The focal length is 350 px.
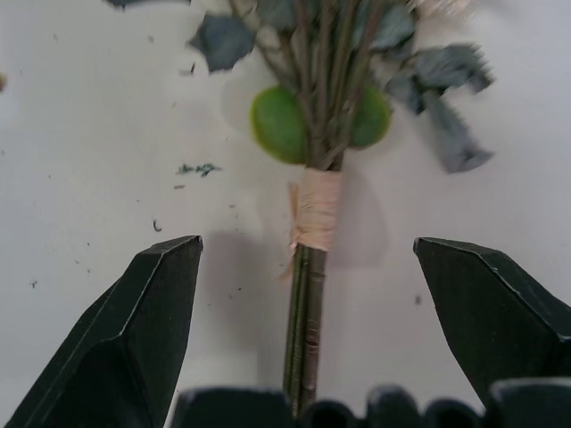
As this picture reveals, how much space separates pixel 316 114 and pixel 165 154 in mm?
57

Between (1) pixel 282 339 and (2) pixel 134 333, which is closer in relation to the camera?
(2) pixel 134 333

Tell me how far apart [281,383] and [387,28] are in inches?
5.13

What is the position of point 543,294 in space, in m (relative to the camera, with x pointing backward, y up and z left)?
(-0.066, -0.015, -0.050)

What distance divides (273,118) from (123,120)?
55 millimetres

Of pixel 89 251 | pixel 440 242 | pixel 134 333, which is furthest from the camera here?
pixel 89 251

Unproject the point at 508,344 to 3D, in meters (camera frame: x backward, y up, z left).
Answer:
(-0.067, -0.025, -0.044)

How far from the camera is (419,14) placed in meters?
0.134

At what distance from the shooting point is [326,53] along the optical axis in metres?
0.109

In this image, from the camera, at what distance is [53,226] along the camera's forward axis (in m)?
0.118

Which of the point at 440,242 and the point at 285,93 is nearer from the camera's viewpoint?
the point at 440,242

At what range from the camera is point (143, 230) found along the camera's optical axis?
12.2 centimetres

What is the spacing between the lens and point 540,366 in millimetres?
61

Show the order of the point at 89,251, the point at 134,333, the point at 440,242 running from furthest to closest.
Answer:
1. the point at 89,251
2. the point at 440,242
3. the point at 134,333

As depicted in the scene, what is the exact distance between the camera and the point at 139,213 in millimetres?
123

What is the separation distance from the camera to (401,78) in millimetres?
138

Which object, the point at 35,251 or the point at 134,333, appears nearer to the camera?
the point at 134,333

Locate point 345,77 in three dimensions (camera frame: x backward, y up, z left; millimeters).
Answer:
(-112, 44, -21)

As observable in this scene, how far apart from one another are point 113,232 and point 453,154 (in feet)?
0.428

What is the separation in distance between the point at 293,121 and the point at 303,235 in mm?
43

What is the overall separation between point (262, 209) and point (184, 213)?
0.028 metres

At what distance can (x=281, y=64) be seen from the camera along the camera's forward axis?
126mm

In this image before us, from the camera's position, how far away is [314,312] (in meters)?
0.107
